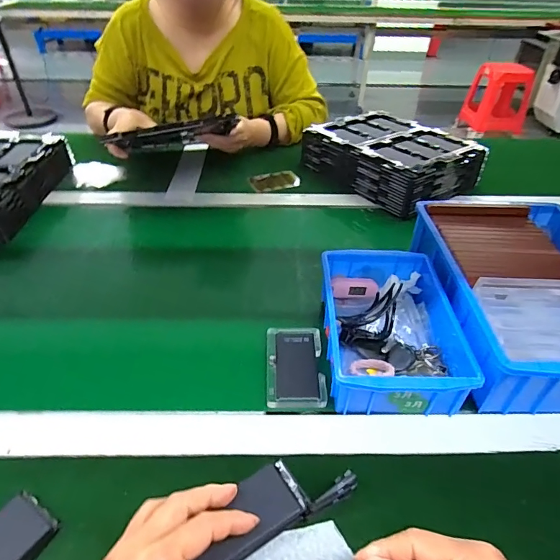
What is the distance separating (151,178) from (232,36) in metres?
0.368

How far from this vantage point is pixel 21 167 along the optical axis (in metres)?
0.684

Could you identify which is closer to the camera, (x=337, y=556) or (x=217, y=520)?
(x=217, y=520)

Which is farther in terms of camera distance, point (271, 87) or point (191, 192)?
point (271, 87)

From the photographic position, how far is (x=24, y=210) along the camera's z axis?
0.666 m

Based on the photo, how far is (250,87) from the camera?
3.124ft

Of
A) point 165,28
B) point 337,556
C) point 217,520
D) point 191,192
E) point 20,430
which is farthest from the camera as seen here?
point 165,28

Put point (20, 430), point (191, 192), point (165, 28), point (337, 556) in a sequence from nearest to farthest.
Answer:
point (337, 556) < point (20, 430) < point (191, 192) < point (165, 28)

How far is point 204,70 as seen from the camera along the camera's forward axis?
36.48 inches

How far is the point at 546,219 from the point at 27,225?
0.828 meters

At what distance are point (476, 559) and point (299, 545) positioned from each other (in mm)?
137

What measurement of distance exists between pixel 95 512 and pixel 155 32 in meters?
0.921

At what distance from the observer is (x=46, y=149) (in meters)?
0.740

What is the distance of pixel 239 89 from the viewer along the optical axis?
3.126 ft

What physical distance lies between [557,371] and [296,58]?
84.5 cm

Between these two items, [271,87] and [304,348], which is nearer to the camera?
[304,348]

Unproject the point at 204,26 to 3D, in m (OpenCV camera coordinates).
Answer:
(-0.167, -0.561, 0.912)

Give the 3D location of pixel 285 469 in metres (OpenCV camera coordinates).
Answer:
(0.004, 0.155, 0.337)

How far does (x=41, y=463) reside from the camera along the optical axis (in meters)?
0.364

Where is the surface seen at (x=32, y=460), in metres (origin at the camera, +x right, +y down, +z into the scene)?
(-0.220, 0.161, 0.366)

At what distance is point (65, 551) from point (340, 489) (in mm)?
215

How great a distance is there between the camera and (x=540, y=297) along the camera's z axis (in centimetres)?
43.8

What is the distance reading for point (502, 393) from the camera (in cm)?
39.1
